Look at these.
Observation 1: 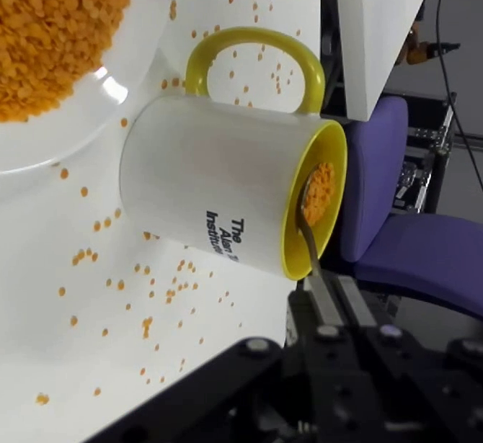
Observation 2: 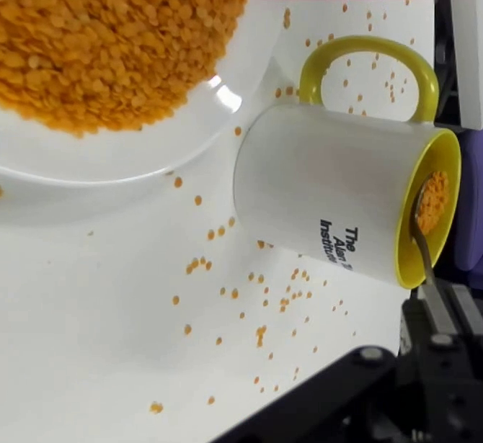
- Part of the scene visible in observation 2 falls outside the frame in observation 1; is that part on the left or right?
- left
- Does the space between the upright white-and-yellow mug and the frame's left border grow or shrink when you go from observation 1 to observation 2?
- grow
